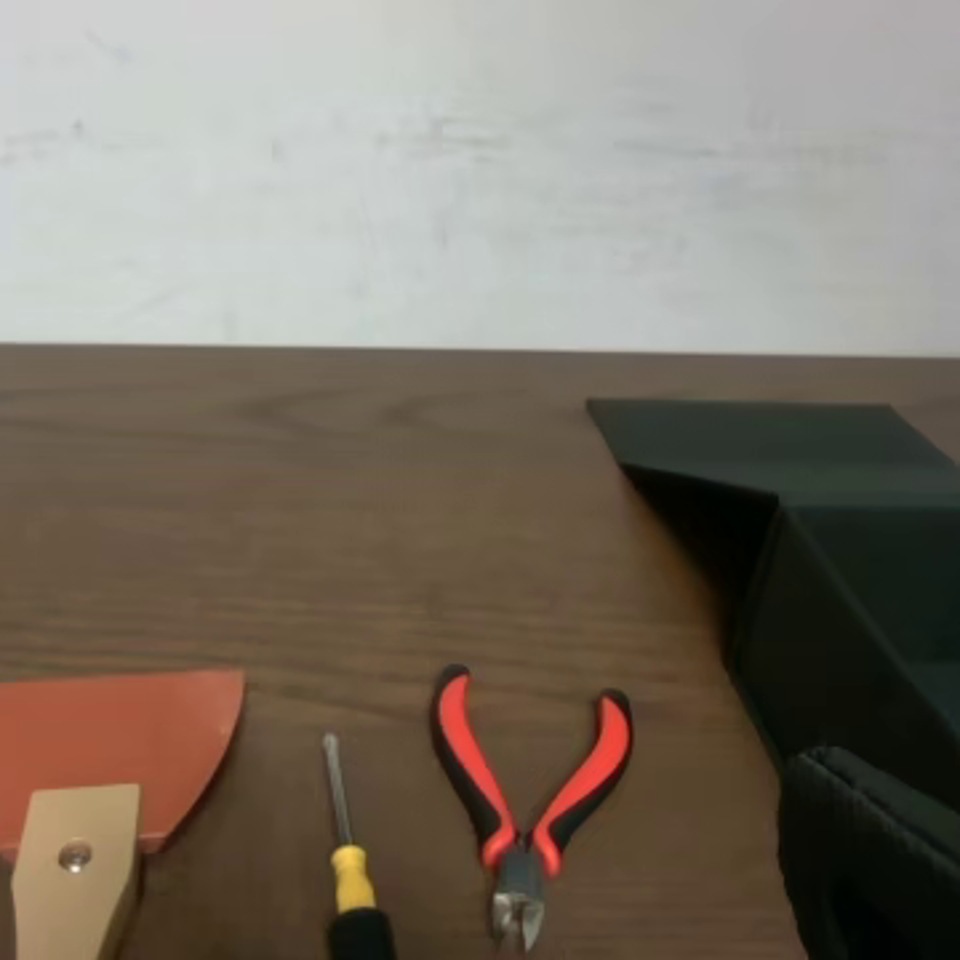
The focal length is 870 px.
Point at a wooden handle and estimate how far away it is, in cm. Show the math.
Location: (76, 865)
Edges: (15, 869), (135, 874)
Apparent size = sqrt((135 - 15)**2 + (874 - 869)**2) = 120 px
True size ~ 3.5 cm
Depth = focal length * true size / apparent size = 870 * 3.5 / 120 = 25.4 cm
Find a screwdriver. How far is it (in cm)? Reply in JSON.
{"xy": [366, 918], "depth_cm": 24.4}
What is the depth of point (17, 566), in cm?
40.1
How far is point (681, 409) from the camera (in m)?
0.55
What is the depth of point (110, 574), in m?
0.40
